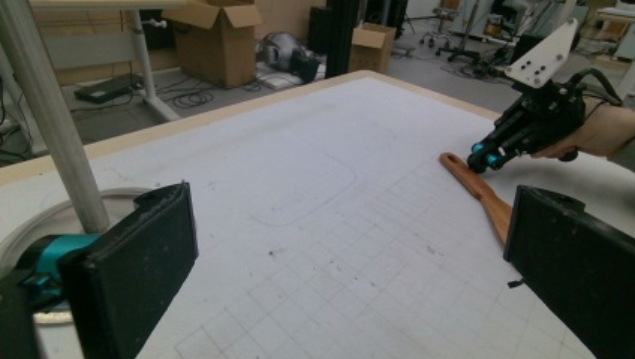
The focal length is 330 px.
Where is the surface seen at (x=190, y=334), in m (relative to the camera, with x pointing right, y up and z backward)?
(-0.083, -0.103, -0.213)

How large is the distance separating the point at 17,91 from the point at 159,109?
0.572 meters

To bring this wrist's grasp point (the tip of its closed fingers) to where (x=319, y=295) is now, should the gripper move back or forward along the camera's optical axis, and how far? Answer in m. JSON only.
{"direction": "forward", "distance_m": 0.136}

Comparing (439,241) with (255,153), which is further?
(255,153)

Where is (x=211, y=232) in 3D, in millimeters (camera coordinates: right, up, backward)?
(-94, -49, -293)

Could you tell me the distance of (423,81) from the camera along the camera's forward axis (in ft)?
9.640

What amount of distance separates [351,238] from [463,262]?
103mm

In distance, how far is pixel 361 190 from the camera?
1.212ft

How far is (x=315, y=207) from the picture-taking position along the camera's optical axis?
33.8 cm

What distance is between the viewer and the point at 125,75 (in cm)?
205.5

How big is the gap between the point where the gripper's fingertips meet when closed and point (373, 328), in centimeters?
15.7

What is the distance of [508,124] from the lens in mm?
397

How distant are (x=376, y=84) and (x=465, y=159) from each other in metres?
0.325

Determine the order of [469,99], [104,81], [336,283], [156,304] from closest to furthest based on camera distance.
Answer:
[156,304], [336,283], [104,81], [469,99]

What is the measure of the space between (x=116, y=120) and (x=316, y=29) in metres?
2.125

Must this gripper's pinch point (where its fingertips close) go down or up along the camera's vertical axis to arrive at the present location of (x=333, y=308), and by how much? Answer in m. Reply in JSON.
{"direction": "down", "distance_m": 0.090}

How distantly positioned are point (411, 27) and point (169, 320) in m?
4.647

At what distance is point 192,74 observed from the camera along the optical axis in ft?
7.577

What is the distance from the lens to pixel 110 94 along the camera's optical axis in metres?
1.855

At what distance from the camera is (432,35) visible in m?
3.915

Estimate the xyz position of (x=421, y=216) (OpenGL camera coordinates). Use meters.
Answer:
(0.111, -0.040, -0.342)

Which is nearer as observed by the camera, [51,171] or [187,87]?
[51,171]

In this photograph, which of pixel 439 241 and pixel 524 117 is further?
pixel 524 117

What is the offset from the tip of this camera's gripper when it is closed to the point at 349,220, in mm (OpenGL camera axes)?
(23, -35, -212)

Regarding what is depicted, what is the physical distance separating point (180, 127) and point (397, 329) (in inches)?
14.98

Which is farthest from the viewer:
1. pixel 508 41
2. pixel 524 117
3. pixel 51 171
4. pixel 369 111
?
pixel 508 41

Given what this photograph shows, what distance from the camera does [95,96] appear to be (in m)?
1.807
